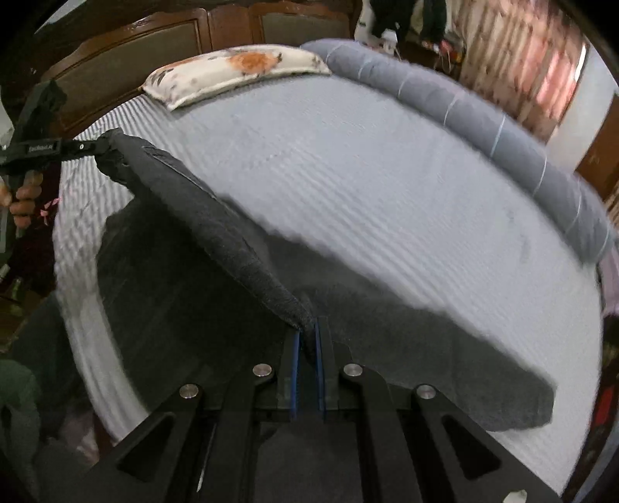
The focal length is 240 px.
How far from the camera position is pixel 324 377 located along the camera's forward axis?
78mm

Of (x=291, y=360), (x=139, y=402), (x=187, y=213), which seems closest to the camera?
(x=291, y=360)

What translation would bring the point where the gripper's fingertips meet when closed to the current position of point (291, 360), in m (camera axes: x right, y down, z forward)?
(-0.007, 0.002, -0.042)

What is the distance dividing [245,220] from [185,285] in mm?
121

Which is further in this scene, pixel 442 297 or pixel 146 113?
pixel 146 113

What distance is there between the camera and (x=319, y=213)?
33.8 centimetres

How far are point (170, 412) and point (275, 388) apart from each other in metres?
0.037

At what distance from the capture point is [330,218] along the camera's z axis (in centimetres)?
33.4

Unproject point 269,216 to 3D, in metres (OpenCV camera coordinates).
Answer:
(-0.053, -0.063, 0.324)

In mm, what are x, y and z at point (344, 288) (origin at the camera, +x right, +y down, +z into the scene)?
(44, 31, 278)

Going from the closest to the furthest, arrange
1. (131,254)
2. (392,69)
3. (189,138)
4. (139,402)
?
(139,402) < (131,254) < (189,138) < (392,69)

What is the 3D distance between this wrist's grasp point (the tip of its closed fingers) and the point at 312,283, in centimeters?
14.7

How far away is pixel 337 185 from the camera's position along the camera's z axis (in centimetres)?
37.3

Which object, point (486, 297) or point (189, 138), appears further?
point (189, 138)

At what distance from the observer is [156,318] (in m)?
0.224

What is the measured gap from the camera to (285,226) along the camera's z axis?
0.318 metres

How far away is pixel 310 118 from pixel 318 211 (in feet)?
1.023

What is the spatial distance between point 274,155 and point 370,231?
223 mm

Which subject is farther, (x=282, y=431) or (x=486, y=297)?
(x=486, y=297)

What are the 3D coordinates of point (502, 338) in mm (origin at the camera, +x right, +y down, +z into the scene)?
(300, 118, 260)

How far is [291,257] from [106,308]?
253mm

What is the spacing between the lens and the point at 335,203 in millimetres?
350

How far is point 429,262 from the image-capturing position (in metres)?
0.314

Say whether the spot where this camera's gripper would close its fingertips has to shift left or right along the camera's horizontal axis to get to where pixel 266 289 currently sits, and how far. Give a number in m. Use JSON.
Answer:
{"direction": "left", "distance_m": 0.022}

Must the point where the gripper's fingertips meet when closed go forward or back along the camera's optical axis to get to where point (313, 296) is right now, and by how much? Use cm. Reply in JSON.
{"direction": "forward", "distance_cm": 13.8}

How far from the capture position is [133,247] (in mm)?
260

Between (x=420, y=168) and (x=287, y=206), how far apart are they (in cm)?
31.4
